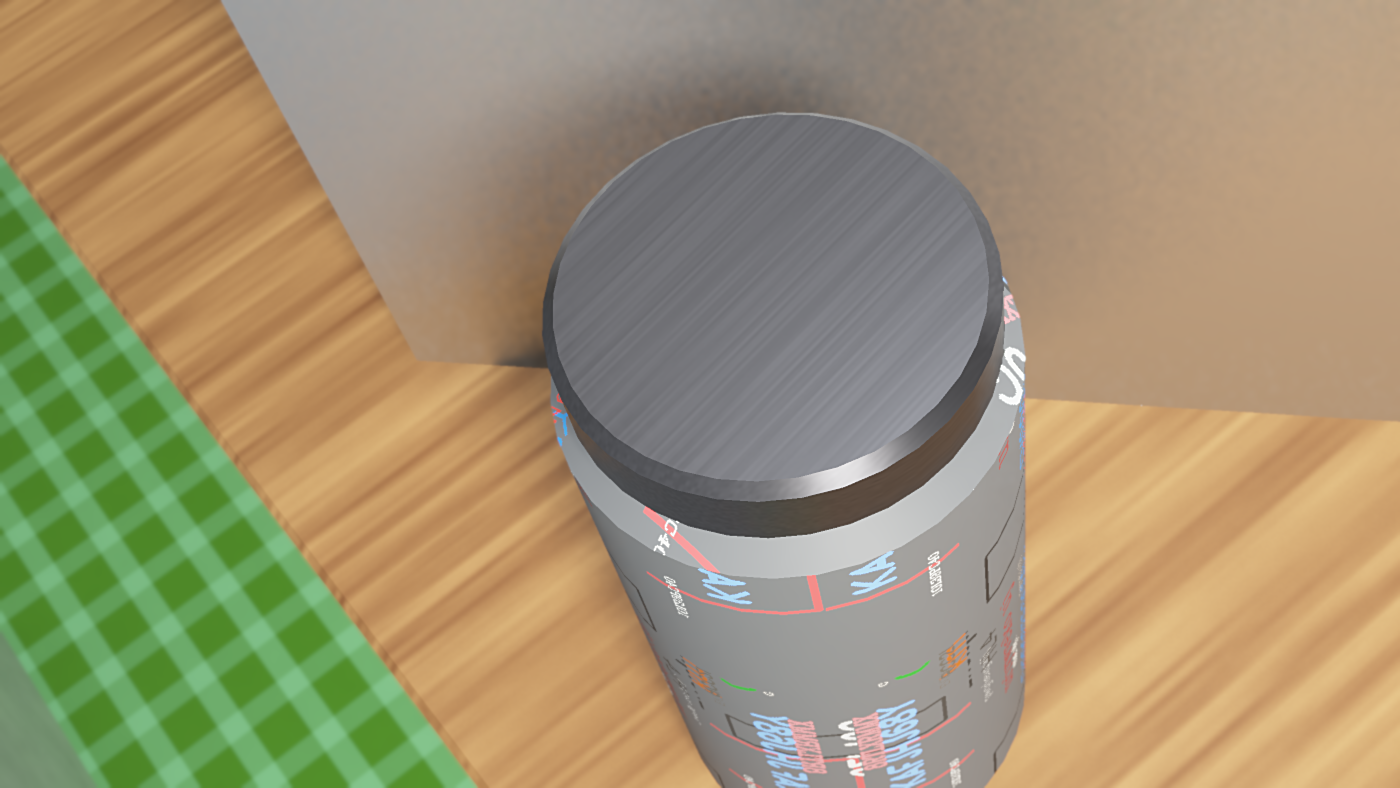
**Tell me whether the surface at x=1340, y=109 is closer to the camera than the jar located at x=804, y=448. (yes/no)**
no

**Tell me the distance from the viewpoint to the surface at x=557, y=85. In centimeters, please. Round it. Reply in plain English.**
The camera is 34 cm from the surface at x=557, y=85.

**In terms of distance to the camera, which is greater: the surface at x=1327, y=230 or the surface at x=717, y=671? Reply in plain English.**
The surface at x=1327, y=230, it's more distant.

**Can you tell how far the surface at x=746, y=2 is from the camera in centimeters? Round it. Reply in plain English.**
I'd say 31 cm.

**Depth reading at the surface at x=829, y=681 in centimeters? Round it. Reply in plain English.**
Its depth is about 29 cm.

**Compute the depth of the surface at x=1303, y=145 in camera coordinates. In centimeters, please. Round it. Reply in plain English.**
Depth: 32 cm.

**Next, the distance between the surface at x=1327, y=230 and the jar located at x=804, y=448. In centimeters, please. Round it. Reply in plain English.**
Approximately 15 cm.

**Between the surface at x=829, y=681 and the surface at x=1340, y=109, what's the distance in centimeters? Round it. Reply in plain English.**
I'd say 13 cm.

